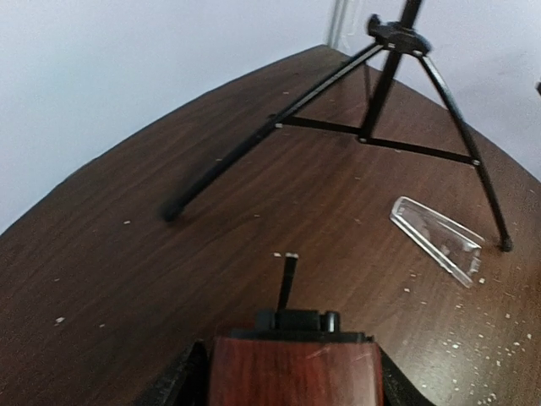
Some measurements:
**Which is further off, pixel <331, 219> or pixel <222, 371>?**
Pixel <331, 219>

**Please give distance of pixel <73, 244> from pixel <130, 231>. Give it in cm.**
7.7 centimetres

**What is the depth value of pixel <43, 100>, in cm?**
24.6 centimetres

